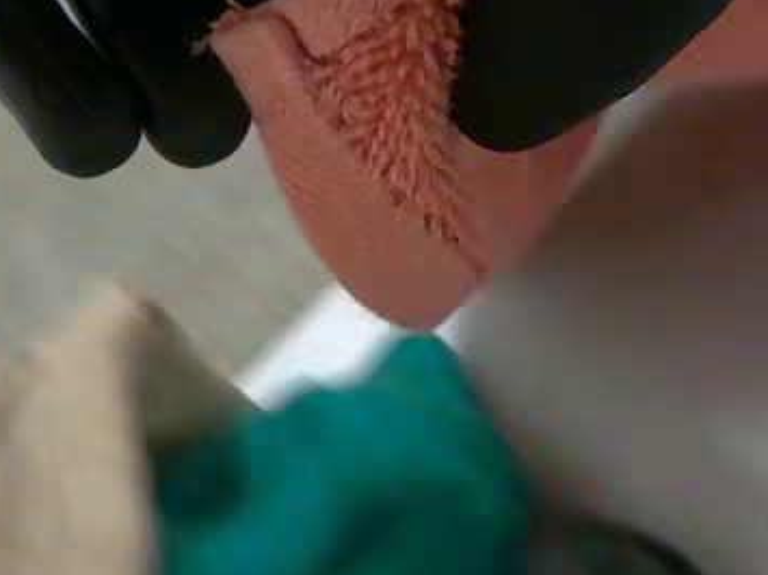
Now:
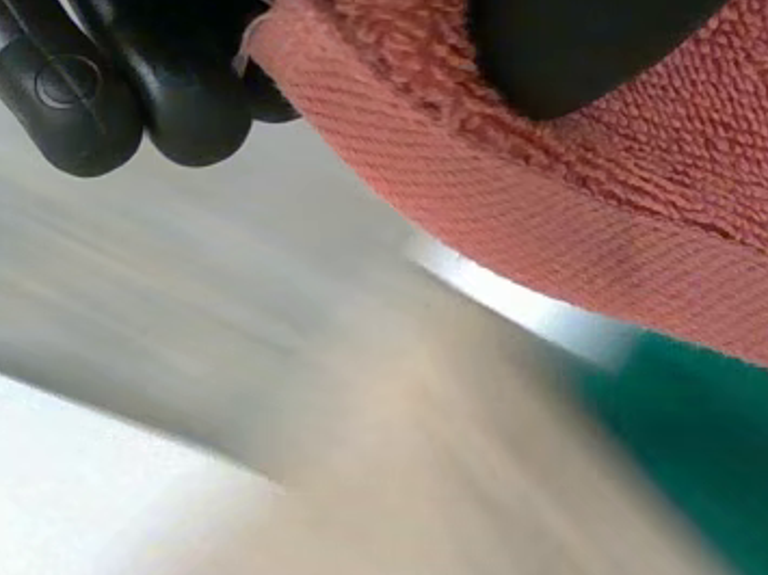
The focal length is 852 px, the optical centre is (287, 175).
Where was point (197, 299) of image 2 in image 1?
[5, 326]
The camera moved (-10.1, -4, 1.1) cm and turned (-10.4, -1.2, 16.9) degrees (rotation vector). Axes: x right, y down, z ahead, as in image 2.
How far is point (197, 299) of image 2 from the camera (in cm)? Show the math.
Match in image 1: (5, 326)
Lens distortion: small
Corrected for the turn = (5, 326) rotated by (10.4, 1.2, -16.9) degrees = (63, 242)
Shift in x = 63 - 197 = -134 px
Pixels from centre = 63 - 287 = -224 px
Depth = (focal length × move right - pixels from centre × move ahead) / shift = (852 × (-10.1) - (-224) × 1.1) / (-134) = (-8605.2 - (-246.4)) / (-134) = -8358.8 / (-134) = 62.4 cm
